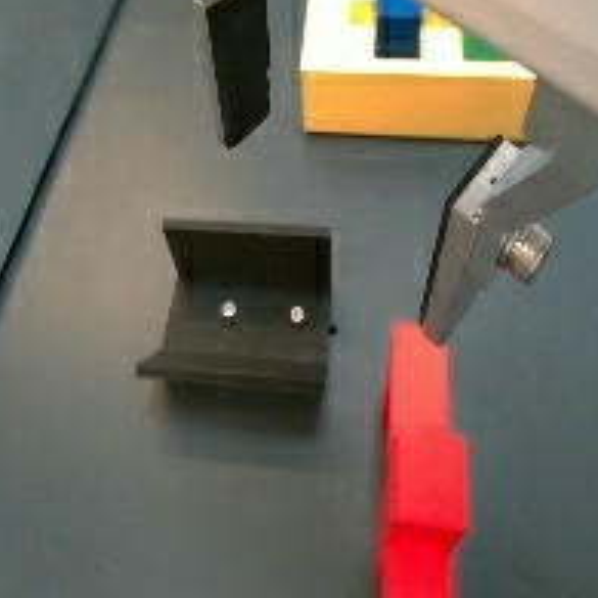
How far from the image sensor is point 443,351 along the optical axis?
0.27 metres

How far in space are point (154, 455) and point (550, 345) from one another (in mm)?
280

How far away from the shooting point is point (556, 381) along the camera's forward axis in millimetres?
322

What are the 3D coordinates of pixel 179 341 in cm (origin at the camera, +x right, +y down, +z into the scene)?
(-8.6, 2.3, 34.7)

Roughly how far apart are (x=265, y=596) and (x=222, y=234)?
177 mm

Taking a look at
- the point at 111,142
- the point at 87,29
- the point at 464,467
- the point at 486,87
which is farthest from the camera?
the point at 87,29

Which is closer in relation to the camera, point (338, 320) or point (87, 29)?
point (338, 320)

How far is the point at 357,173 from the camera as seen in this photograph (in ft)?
1.36

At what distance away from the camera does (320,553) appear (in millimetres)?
286

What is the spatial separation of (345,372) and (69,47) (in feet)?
1.24

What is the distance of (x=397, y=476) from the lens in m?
0.20

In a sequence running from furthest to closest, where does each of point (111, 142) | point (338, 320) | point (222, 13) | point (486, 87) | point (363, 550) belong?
point (111, 142) → point (486, 87) → point (338, 320) → point (363, 550) → point (222, 13)

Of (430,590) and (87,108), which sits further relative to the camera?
(87,108)

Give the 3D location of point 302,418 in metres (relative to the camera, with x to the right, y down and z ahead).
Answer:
(0.002, 0.061, 0.323)

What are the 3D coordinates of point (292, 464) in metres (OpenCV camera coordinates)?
(-0.004, 0.081, 0.310)

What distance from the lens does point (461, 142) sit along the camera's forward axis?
0.42m

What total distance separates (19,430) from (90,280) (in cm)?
9.9

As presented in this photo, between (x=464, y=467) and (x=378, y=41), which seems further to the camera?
(x=378, y=41)

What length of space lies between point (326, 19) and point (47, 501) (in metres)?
0.36

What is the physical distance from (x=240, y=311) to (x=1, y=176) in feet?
0.75

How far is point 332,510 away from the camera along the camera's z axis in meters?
0.30

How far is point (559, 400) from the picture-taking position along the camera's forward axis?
0.32 m

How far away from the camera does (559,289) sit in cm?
35.3
